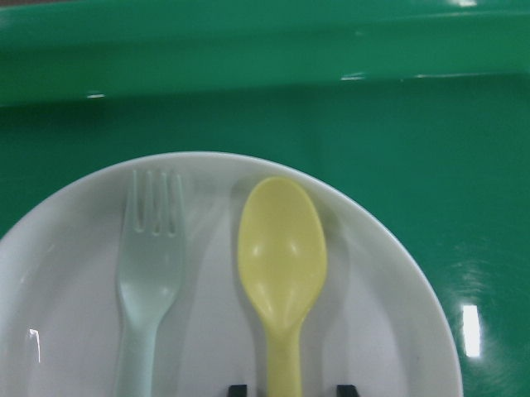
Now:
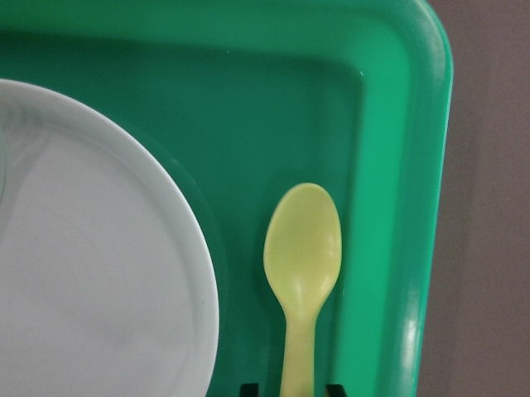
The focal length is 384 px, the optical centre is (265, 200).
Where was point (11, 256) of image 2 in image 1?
[198, 337]
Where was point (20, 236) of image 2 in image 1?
[206, 313]
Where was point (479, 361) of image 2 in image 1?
out of view
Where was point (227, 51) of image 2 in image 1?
[395, 77]
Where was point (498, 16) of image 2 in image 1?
out of view
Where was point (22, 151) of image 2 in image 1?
[197, 221]
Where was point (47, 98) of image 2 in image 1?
[230, 161]
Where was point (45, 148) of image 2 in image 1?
[221, 213]
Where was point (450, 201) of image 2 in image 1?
out of view
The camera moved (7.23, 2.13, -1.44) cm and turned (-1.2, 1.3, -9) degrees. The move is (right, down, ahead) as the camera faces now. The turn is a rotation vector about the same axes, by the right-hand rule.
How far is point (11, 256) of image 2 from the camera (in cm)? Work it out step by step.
In image 1: (198, 337)
Lens distortion: small
Without the rotation = (198, 337) rotated by (1.2, -1.3, 9) degrees = (170, 316)
Parallax in x = 170 − 11 = 159 px
Pixels from centre = 170 − 265 = -95 px
Depth = (focal length × move right − pixels from centre × move ahead) / parallax = (384 × 7.23 − (-95) × (-1.44)) / 159 = (2776.32 − 136.8) / 159 = 2639.52 / 159 = 16.6 cm
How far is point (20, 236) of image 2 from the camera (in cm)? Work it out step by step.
In image 1: (206, 313)
Lens distortion: small
Without the rotation = (206, 313) rotated by (1.2, -1.3, 9) degrees = (181, 294)
Parallax in x = 181 − 20 = 161 px
Pixels from centre = 181 − 265 = -84 px
Depth = (focal length × move right − pixels from centre × move ahead) / parallax = (384 × 7.23 − (-84) × (-1.44)) / 161 = (2776.32 − 120.96) / 161 = 2655.36 / 161 = 16.5 cm
